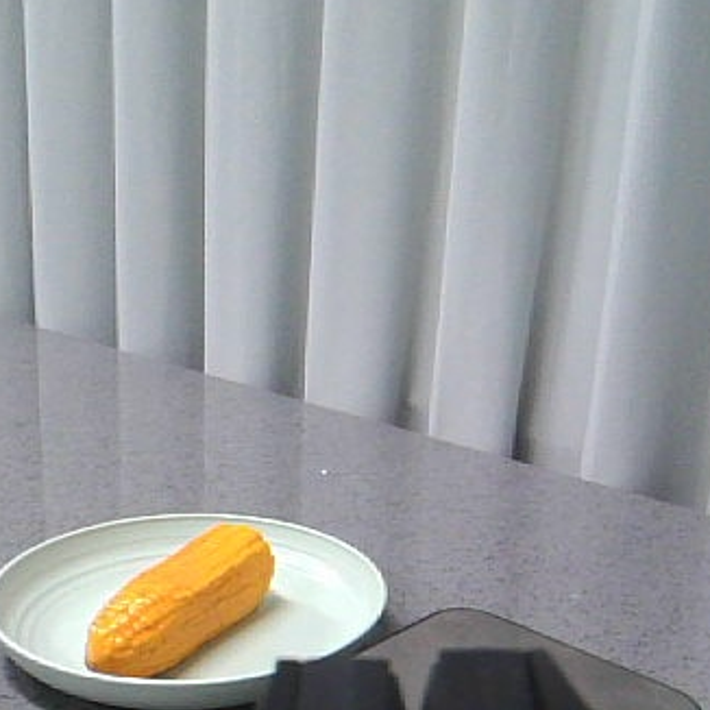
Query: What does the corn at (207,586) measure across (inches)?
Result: About 1.8 in, judging by the image.
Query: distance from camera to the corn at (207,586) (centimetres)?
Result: Roughly 52.9 cm from the viewpoint.
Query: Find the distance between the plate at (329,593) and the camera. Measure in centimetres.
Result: Estimated at 58.9 cm.
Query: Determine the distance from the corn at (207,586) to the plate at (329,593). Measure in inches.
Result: 3.3 in or so.
